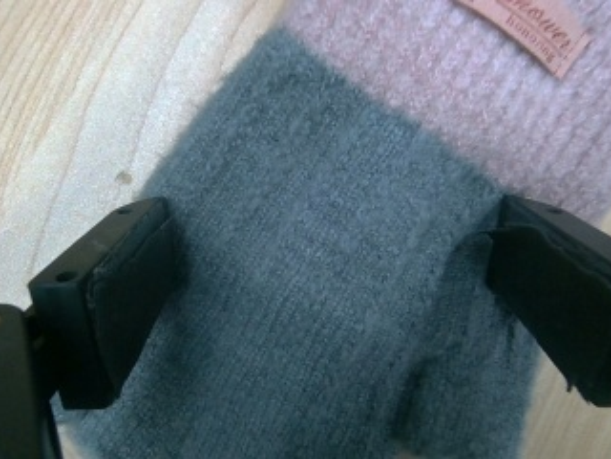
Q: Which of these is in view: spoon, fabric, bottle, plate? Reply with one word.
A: Fabric
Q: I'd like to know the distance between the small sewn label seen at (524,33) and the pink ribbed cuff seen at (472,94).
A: 23mm
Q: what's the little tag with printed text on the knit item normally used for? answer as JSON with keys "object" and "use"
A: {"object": "label", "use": "showing a brand or product name"}
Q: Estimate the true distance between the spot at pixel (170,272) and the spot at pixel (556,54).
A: 116mm
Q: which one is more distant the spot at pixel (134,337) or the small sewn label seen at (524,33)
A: The small sewn label seen at (524,33)
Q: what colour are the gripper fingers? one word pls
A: Black
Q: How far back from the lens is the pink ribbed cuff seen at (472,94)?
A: 108mm
